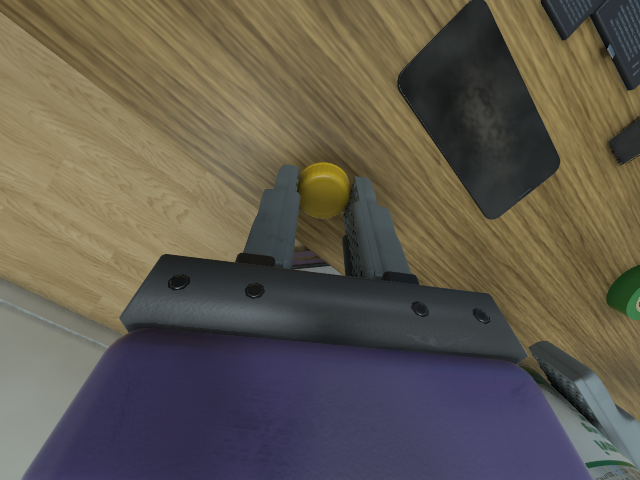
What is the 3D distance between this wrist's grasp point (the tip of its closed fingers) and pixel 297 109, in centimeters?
7.4

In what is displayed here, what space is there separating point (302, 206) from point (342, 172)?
0.030m

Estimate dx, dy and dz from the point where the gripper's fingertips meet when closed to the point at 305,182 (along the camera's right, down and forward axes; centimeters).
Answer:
(-0.9, -0.2, -1.5)

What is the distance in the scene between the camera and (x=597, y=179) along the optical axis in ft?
0.747

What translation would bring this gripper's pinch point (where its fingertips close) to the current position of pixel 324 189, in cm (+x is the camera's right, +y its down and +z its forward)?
(0.1, 0.1, -1.2)

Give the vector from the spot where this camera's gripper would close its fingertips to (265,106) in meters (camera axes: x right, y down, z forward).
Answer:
(-0.040, -0.066, 0.027)

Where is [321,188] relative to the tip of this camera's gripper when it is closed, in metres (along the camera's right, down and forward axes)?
(-0.001, 0.000, -0.013)

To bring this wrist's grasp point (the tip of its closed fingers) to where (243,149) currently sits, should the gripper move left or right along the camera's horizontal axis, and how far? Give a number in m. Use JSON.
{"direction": "left", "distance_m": 0.059}

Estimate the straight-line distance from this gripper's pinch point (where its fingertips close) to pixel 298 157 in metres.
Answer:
0.058

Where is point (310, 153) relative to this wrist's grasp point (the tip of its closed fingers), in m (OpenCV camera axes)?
(-0.009, -0.038, 0.043)

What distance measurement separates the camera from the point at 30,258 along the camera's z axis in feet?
3.109

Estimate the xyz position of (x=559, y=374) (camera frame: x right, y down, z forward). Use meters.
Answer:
(0.115, 0.065, 0.120)

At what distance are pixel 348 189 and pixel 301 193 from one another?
2.6cm

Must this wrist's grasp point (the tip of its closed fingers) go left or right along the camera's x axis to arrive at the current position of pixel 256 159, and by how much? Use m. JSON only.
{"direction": "left", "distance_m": 0.050}

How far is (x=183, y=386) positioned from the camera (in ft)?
0.143

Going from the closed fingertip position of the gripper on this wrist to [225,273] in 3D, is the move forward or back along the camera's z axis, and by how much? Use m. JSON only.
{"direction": "back", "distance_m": 0.087}

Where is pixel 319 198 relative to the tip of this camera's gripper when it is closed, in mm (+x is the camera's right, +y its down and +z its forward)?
(-2, 5, -8)

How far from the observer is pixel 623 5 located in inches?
6.79

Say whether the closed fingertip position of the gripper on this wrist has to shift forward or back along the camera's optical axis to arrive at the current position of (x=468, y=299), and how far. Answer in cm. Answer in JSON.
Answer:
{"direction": "back", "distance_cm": 7.9}

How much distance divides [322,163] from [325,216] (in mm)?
31
